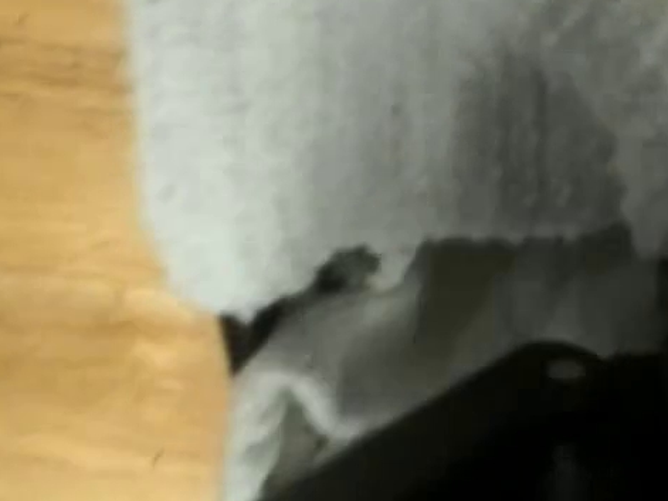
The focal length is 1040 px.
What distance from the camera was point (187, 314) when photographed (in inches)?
12.67

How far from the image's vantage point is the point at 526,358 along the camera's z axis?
0.385ft

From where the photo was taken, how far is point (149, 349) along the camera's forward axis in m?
0.330

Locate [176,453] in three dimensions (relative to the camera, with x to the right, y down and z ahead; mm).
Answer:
(-48, 64, 354)

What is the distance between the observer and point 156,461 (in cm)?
35.6

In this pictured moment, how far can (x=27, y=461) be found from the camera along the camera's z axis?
358mm

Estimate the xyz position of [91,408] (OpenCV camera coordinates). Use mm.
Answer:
(-72, 48, 345)

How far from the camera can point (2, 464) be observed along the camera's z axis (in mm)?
360

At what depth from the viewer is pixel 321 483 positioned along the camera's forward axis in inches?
3.91

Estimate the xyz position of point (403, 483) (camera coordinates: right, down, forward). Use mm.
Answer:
(7, 21, 98)

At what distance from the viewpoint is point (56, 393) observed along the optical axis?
1.121ft

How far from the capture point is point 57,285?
31.9 cm
